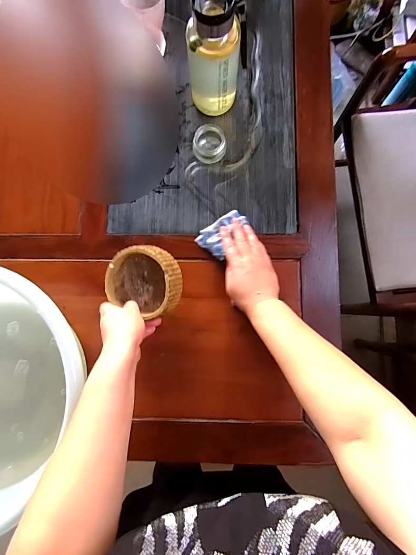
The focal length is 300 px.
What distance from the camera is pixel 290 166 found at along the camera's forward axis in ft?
1.915

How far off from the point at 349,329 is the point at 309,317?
843mm

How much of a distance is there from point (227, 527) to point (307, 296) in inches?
14.75

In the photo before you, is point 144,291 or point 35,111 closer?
point 144,291

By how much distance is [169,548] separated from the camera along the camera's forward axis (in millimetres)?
244

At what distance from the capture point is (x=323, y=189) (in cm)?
56.7

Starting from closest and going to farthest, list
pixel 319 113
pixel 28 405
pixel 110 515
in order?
1. pixel 110 515
2. pixel 28 405
3. pixel 319 113

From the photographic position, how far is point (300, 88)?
1.956 ft

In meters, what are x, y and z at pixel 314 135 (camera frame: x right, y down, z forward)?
(0.207, -0.275, 0.585)

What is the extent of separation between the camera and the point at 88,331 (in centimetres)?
55.9

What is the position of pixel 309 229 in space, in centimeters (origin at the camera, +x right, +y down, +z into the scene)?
(19.0, -8.9, 56.5)

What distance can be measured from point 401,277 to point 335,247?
35.4 cm

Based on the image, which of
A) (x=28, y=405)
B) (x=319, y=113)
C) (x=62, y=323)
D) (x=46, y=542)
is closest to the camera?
(x=46, y=542)

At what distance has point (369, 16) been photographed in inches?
48.09

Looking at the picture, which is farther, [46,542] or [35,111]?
[35,111]

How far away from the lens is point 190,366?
0.557 meters

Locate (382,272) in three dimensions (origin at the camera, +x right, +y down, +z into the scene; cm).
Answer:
(45.3, -1.3, 78.4)

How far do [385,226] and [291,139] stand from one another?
0.393 m

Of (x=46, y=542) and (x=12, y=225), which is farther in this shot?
(x=12, y=225)

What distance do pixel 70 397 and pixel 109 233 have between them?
0.302 metres

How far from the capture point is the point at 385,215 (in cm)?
80.1

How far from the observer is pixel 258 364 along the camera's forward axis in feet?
1.790

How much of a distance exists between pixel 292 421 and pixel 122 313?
33.8 centimetres
